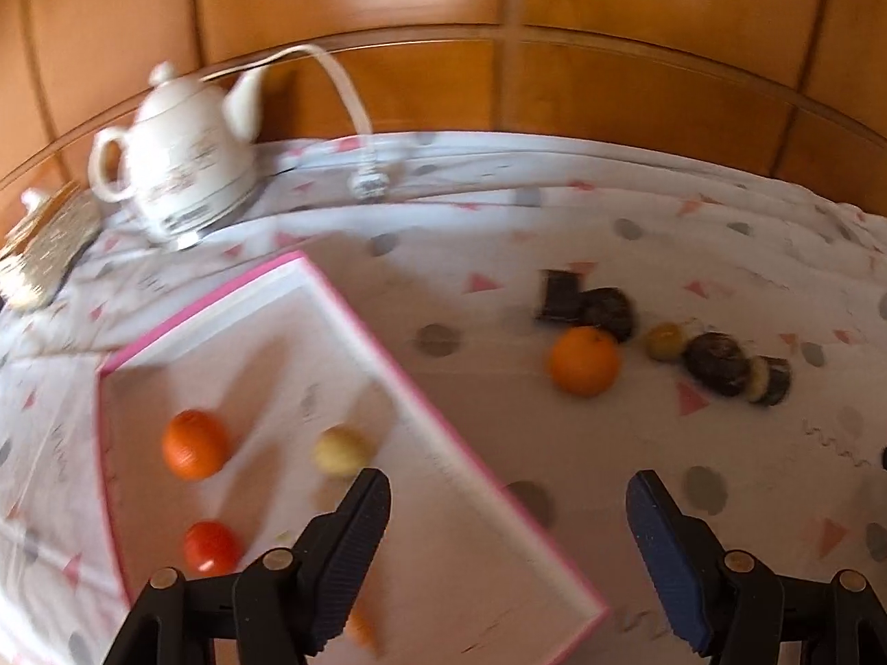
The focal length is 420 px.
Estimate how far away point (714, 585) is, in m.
0.065
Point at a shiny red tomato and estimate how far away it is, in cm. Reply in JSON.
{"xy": [210, 549], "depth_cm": 14.1}
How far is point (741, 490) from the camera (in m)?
0.207
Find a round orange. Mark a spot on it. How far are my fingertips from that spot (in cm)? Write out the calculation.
Where the fingertips would meet: pixel (505, 472), depth ≈ 13.1 cm
Round orange: pixel (584, 359), depth ≈ 22.6 cm
Forward = object depth − fingertip depth = 22.6 − 13.1 = 9.5 cm
Right of the fingertips ≈ 4.3 cm
Down from the fingertips ≈ -3.6 cm
Distance = √(forward² + right² + down²) = √(9.5² + 4.3² + (-3.6)²) = 11.0 cm
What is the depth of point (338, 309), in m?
0.234
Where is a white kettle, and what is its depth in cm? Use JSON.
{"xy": [188, 155], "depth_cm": 27.5}
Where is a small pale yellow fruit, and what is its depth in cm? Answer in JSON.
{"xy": [340, 453], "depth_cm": 18.2}
